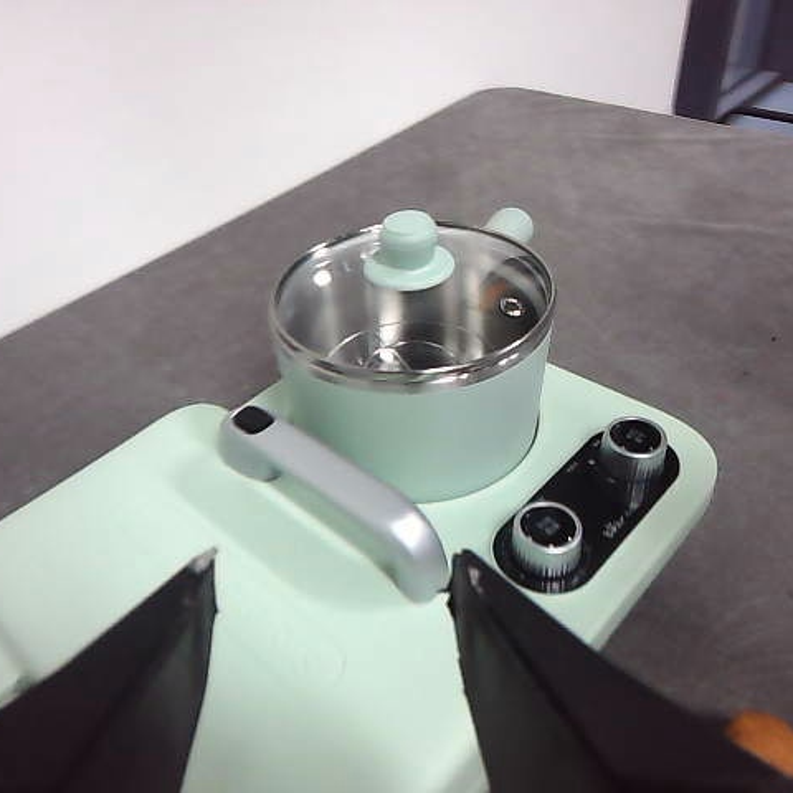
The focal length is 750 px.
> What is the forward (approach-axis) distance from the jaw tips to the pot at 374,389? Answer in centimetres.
24.1
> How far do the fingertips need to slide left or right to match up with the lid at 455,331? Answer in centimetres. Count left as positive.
-7.3
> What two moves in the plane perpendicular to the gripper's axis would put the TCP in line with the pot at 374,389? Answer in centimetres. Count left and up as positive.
-1.9, -5.4
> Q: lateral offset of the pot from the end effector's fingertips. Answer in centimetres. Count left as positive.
-1.9
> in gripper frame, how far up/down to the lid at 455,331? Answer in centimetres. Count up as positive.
-5.0
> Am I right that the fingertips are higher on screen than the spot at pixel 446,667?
yes
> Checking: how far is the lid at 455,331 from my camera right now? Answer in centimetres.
45.3
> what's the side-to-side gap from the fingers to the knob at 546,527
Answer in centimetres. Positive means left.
-10.4
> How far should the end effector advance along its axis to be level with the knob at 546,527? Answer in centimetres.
22.0
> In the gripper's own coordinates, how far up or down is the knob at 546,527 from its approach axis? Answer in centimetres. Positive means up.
-11.9
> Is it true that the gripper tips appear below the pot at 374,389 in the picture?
yes
